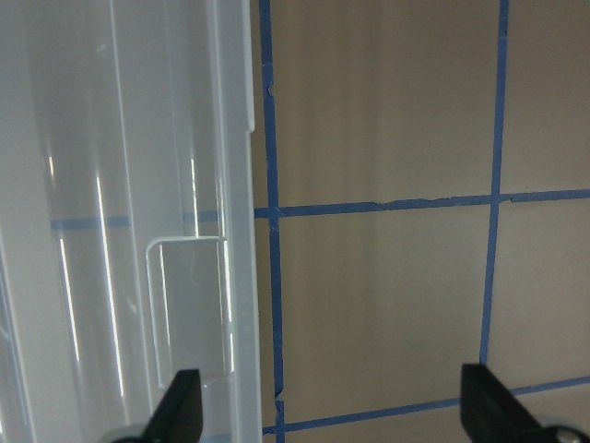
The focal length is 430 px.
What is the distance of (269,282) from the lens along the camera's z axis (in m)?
0.430

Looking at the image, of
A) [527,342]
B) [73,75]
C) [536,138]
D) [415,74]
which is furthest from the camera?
[527,342]

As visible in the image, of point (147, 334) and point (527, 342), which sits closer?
point (147, 334)

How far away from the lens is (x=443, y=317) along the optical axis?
0.477 metres

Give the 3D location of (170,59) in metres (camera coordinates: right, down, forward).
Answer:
(-0.110, -0.140, 0.371)

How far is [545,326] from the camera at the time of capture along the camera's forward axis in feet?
1.661

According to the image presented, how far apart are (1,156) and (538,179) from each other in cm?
52.3

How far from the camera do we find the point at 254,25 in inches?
14.90

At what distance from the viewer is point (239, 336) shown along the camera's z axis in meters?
0.246

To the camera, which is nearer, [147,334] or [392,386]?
[147,334]

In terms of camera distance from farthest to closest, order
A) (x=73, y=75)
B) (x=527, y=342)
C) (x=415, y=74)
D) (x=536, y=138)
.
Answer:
(x=527, y=342)
(x=536, y=138)
(x=415, y=74)
(x=73, y=75)

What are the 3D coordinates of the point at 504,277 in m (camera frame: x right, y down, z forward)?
(0.233, 0.063, 0.481)

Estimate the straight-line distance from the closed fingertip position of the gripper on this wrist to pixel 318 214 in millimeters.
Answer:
273

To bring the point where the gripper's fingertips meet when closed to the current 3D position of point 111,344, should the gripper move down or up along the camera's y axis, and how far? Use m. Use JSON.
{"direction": "down", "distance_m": 0.061}

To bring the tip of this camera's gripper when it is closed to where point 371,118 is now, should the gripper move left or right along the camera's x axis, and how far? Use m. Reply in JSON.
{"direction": "right", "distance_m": 0.060}

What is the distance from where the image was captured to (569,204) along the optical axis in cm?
47.8

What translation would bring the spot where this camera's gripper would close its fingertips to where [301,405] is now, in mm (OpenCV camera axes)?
(-6, 142, 305)

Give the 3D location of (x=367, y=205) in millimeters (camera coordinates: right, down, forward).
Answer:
(71, -16, 433)

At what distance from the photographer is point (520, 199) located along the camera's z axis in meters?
0.465

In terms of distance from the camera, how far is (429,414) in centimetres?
50.0

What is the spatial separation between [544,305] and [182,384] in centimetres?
49.2

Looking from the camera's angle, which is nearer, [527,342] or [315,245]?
[315,245]

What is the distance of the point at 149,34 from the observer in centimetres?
36.4

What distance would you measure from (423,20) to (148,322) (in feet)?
1.280

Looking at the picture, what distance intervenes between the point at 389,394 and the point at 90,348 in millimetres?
319

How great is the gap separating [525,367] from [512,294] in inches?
3.92

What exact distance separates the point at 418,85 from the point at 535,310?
0.296 meters
